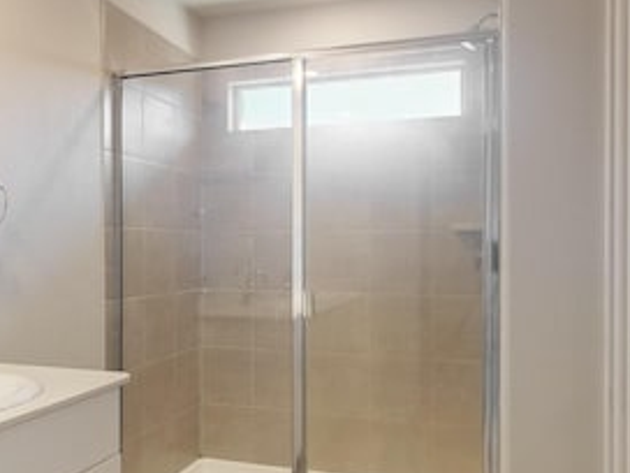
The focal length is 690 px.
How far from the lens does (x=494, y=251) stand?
262 centimetres

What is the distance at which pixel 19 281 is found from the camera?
6.85ft

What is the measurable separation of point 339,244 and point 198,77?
1020 millimetres

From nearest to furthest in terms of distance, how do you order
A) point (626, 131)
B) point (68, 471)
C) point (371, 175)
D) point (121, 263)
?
point (68, 471)
point (626, 131)
point (121, 263)
point (371, 175)

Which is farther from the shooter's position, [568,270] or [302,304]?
[302,304]

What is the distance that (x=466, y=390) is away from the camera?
3.16m

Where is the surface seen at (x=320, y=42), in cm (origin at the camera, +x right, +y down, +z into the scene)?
(1, -95, 347)

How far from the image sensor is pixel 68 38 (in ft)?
7.85

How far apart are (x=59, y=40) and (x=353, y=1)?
1.58 meters

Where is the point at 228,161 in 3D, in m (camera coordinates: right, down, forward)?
(-0.44, -0.37, 3.36)

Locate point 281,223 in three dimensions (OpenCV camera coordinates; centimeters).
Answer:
(-17, -6, 325)

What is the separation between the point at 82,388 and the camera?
153cm

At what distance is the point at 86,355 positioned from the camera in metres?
2.47

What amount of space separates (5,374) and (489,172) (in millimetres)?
1855

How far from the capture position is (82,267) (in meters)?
2.47

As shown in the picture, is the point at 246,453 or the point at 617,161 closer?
the point at 617,161

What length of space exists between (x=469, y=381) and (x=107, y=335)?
1577 millimetres

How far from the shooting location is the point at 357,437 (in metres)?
3.28

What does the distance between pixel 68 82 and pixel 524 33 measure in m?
1.49

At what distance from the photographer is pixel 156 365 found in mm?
3006

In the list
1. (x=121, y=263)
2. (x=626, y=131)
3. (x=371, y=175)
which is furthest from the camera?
(x=371, y=175)

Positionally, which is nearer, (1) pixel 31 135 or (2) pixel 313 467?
(1) pixel 31 135

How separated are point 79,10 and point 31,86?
46 cm
